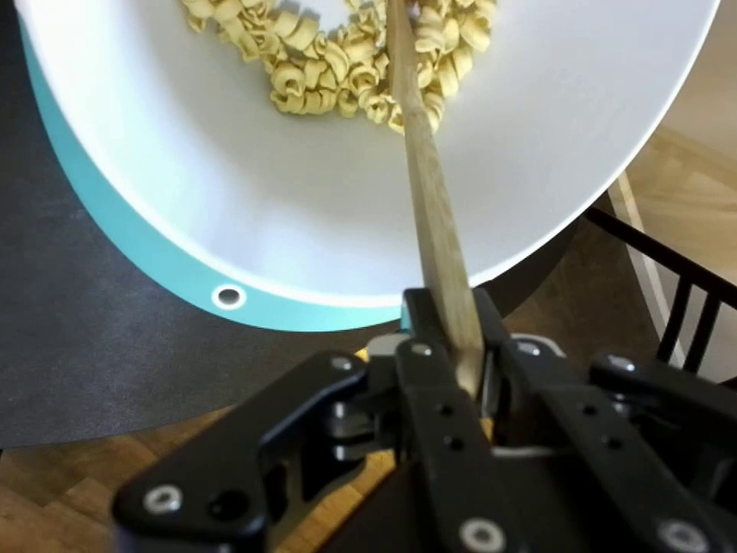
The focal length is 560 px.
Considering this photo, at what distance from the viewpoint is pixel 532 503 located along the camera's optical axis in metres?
0.088

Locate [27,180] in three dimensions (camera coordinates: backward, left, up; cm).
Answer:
(-36.4, 22.5, 6.4)

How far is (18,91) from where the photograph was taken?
13.35 inches

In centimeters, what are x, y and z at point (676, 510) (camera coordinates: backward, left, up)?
(-7.7, -4.1, -3.2)

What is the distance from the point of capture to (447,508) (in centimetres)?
7.7

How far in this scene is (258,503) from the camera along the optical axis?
0.084 m

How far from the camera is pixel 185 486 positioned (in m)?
0.086

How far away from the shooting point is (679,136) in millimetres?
1168

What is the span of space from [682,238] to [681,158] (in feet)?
0.872

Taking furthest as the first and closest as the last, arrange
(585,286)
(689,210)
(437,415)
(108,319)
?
(585,286) > (689,210) > (108,319) > (437,415)

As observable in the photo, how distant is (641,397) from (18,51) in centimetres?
37.6

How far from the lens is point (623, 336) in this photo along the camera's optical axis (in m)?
1.861

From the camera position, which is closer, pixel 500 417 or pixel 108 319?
pixel 500 417

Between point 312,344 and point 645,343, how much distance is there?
1.712m

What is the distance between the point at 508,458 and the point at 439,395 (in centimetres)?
1.6

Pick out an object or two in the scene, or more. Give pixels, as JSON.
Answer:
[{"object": "wooden spoon", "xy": [427, 184]}]

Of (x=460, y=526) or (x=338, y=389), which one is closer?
(x=460, y=526)

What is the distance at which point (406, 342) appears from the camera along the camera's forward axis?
135 millimetres
